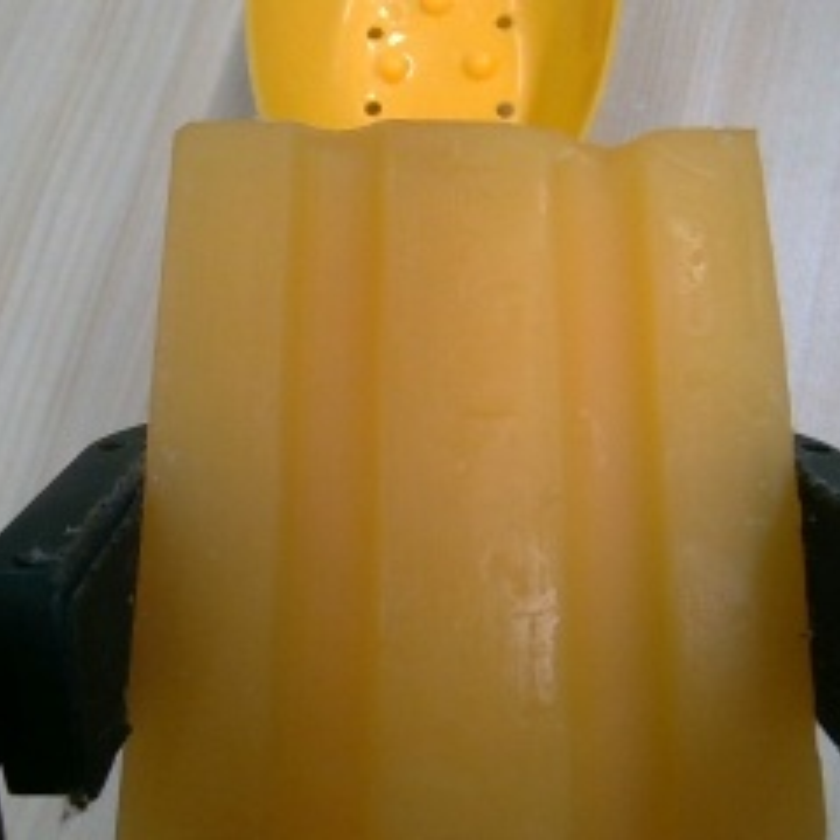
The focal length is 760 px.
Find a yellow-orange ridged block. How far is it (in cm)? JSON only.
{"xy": [470, 638], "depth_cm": 7.2}
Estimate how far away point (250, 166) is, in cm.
8.3
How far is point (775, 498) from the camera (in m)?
0.077
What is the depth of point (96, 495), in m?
0.076
